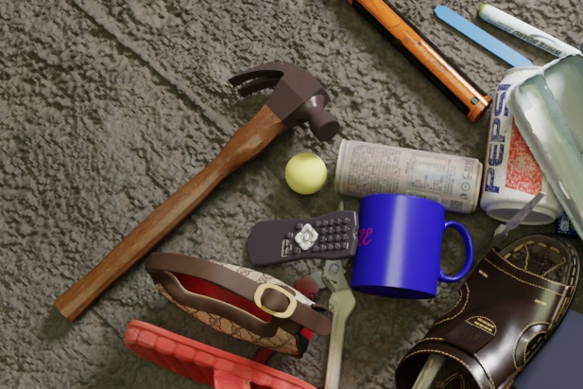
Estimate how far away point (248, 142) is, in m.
0.81
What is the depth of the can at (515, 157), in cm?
82.1
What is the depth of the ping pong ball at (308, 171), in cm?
83.4
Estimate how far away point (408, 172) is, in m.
0.80
